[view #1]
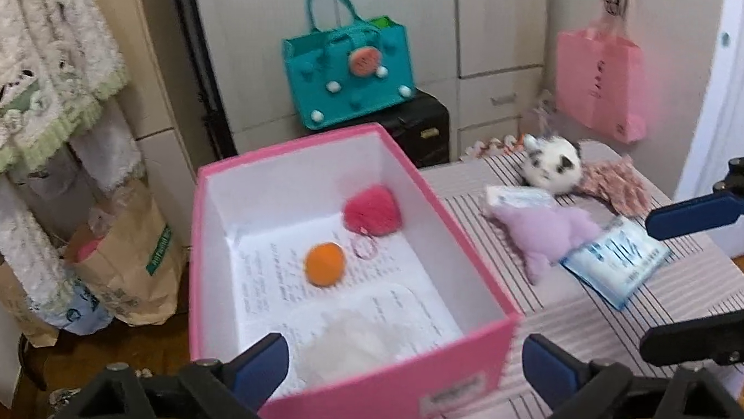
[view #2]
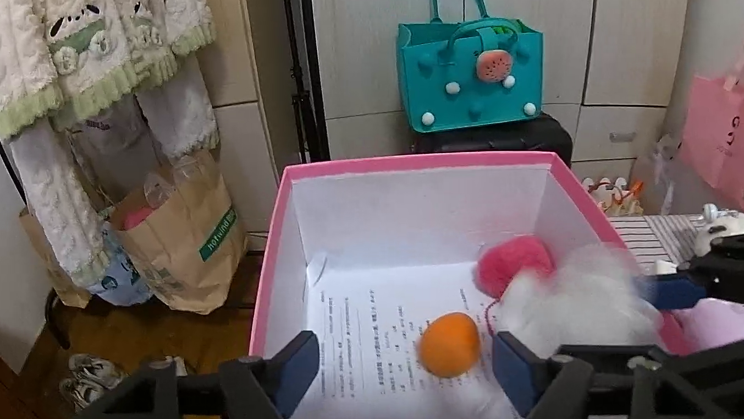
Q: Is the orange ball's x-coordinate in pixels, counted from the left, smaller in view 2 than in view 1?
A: no
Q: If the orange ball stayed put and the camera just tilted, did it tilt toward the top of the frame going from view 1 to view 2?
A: yes
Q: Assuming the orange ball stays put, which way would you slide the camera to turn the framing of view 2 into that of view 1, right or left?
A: right
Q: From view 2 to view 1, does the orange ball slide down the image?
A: no
